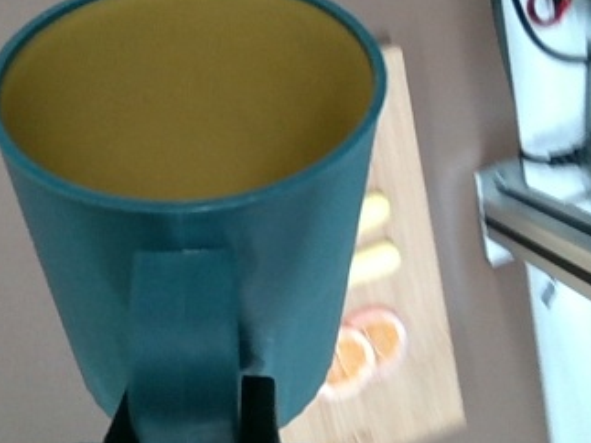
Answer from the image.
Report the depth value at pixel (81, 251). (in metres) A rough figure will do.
It's roughly 0.13 metres from the lens.
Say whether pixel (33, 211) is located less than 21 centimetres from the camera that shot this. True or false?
true
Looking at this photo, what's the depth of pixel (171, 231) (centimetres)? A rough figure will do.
About 12 centimetres from the camera.
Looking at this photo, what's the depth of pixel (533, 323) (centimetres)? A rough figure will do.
Close to 64 centimetres.
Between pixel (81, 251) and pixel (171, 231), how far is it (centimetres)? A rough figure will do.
My estimate is 2 centimetres.
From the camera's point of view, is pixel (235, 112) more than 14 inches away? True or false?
false
